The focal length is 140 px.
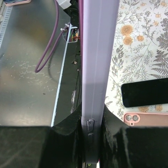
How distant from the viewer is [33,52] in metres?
0.561

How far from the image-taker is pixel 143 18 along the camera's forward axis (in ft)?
1.435

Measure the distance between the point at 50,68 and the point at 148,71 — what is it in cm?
33.3

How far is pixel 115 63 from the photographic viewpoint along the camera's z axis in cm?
43.0

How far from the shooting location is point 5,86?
0.565 m

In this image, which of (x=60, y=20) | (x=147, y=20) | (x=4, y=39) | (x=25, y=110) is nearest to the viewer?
(x=147, y=20)

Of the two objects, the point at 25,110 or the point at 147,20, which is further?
the point at 25,110

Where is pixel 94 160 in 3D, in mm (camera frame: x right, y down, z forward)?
(7, 56, 99)

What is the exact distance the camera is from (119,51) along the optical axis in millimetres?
436

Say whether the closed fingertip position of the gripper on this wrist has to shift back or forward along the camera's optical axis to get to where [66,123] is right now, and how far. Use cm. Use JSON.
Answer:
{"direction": "back", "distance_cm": 6.5}

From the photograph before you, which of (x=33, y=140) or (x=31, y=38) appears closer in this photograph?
(x=33, y=140)

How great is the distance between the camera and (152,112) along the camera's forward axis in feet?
1.171

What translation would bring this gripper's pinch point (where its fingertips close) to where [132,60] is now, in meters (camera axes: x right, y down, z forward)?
(0.141, -0.094, 0.265)

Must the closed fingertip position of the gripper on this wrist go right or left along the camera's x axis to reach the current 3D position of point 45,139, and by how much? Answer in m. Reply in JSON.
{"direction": "left", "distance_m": 0.018}

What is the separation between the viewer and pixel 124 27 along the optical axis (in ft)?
1.486

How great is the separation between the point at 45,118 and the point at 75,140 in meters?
0.428

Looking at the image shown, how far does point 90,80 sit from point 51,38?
46.5 cm

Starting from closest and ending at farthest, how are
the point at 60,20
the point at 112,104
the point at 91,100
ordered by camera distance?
the point at 91,100, the point at 112,104, the point at 60,20

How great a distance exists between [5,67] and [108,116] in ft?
2.017

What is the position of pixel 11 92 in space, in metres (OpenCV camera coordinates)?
(-0.280, 0.032, 0.545)

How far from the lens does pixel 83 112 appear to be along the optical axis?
0.080 meters

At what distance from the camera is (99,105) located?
76mm

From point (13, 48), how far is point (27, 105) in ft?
0.888

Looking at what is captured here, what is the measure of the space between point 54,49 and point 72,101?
219 millimetres

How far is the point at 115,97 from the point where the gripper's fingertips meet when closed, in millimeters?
268

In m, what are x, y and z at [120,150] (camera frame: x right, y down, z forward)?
(0.010, 0.019, 0.038)

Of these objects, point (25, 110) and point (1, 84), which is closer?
point (25, 110)
